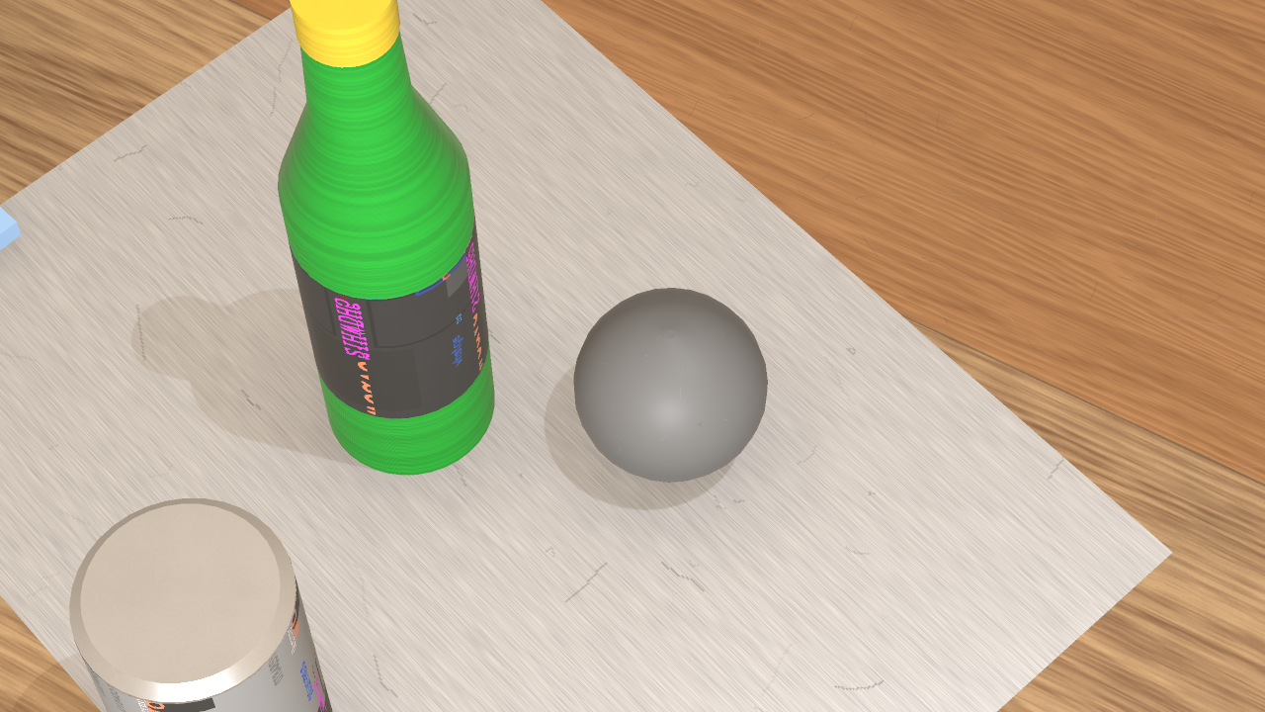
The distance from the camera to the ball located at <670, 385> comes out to 855 mm.
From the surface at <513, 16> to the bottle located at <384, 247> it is 249 mm.
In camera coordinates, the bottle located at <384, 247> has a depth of 790 mm.
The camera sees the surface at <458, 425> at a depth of 894 mm.
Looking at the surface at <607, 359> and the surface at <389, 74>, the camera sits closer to the surface at <389, 74>.
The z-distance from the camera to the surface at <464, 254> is 821 mm.
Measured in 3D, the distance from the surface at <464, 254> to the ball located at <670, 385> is 85 mm.
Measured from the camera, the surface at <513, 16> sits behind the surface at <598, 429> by 143 mm.
